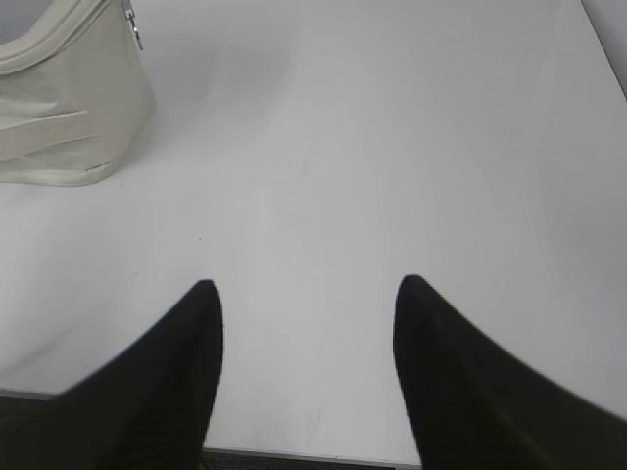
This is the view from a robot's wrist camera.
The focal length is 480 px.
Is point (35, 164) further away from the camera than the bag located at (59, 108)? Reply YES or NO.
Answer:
YES
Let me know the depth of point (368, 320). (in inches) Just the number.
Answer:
14.3
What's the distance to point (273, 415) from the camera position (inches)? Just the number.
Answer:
12.9
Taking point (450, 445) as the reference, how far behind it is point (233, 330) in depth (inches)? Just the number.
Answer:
10.9
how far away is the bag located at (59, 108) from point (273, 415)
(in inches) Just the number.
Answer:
10.6
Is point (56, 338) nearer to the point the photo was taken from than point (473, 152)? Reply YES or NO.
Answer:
YES
